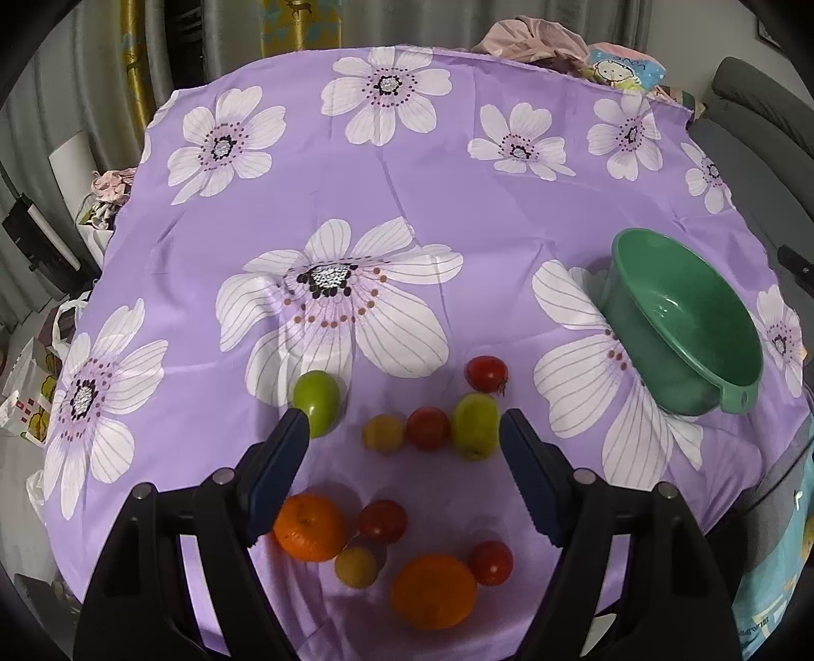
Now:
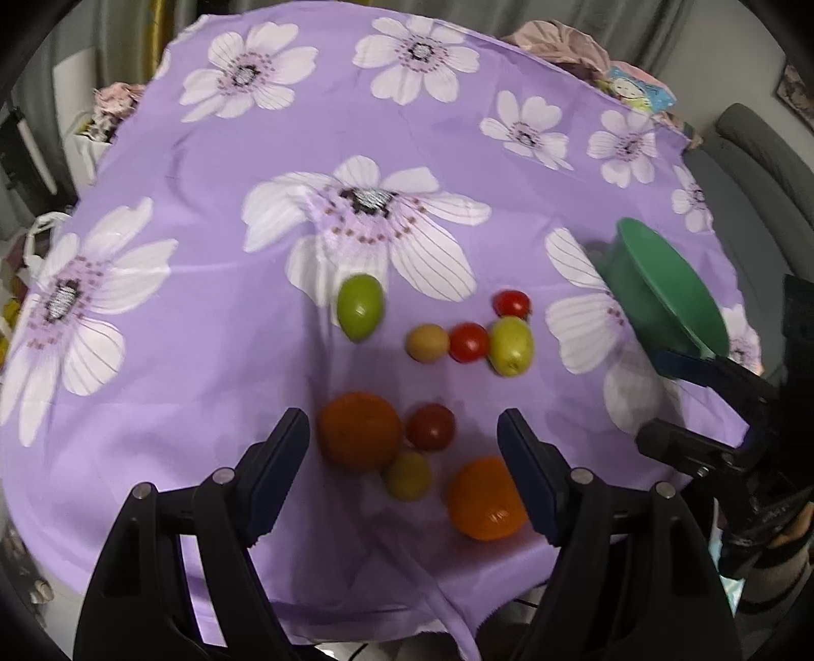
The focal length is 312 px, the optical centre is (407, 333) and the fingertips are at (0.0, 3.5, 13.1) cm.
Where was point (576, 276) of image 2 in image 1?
[570, 317]
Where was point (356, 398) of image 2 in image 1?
[299, 504]
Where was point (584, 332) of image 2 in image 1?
[578, 386]
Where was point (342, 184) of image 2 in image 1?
[310, 260]
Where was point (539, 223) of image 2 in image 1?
[524, 260]
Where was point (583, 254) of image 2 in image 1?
[578, 288]
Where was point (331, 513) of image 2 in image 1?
[290, 592]
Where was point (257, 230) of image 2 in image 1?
[228, 328]
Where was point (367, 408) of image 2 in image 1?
[307, 512]
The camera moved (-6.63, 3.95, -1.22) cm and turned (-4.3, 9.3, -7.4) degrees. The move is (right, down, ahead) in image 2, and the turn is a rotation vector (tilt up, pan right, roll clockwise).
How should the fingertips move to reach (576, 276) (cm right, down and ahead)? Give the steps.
In image 1: (570, 317)
Lens distortion: too large to triangulate
Depth by eye ≈ 27.0 cm
Right of the camera ≈ 16.6 cm
Down from the camera ≈ -5.6 cm
From the fingertips = (right, down, depth) - fingertips = (16.6, -5.6, 27.0) - (0.0, 3.5, 13.1) = (16.6, -9.1, 13.9) cm
Between the fingers? no
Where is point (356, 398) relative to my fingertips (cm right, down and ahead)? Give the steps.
In image 1: (299, 504)
Lens distortion: too large to triangulate
Depth by eye ≈ 14.7 cm
Right of the camera = (x - centre x) * depth / focal length = (356 - 407) * 14.7 / 312 = -2.4 cm
Down from the camera = (y - centre y) * depth / focal length = (398 - 333) * 14.7 / 312 = 3.1 cm
From the fingertips = (right, down, depth) - fingertips = (-2.4, 3.1, 14.7) - (0.0, 3.5, 13.1) = (-2.4, -0.4, 1.6) cm
Between the fingers? no
